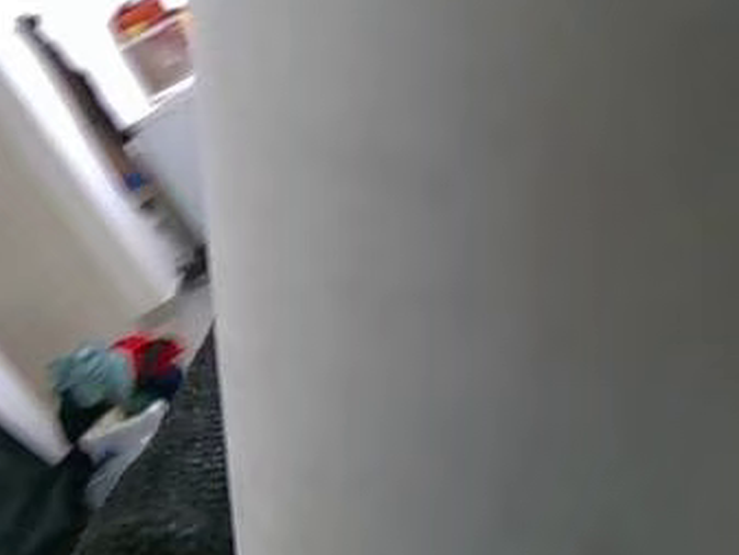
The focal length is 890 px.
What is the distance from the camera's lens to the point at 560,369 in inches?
1.92

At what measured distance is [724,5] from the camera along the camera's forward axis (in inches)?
1.61

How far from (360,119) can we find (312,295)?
1.2 cm

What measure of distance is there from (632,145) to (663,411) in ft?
0.051

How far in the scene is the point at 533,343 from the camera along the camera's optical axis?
0.159ft

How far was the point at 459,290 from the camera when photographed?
0.048 meters

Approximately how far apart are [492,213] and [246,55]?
0.057 ft

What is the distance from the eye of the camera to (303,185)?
0.051m

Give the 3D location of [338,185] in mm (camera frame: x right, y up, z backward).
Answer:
(-2, 5, -49)

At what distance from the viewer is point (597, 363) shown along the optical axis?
0.048 metres

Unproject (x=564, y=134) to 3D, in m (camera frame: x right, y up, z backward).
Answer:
(0.010, 0.007, -0.044)

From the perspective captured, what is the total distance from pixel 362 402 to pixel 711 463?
20 millimetres

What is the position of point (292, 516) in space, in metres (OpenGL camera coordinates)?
(-0.005, -0.016, -0.060)

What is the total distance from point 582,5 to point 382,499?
31 millimetres

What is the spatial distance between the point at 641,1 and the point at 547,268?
14mm

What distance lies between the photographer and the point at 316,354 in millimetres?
54

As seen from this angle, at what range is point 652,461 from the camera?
1.99 inches

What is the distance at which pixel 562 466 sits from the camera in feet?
0.168
